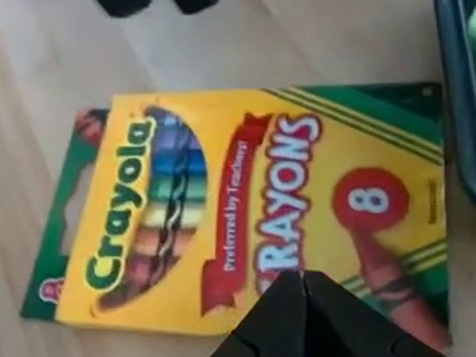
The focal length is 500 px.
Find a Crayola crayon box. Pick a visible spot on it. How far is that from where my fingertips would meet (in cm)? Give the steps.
Where the fingertips would meet: pixel (313, 302), depth ≈ 10.9 cm
Crayola crayon box: pixel (250, 209), depth ≈ 12.7 cm
Forward = object depth − fingertip depth = 12.7 − 10.9 = 1.8 cm
Right of the fingertips ≈ -1.4 cm
Down from the fingertips ≈ -2.0 cm
Straight-line distance = √(forward² + right² + down²) = √(1.8² + (-1.4)² + (-2.0)²) = 3.0 cm
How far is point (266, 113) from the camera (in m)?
0.139
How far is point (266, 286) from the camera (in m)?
0.119
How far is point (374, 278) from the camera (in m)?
0.114
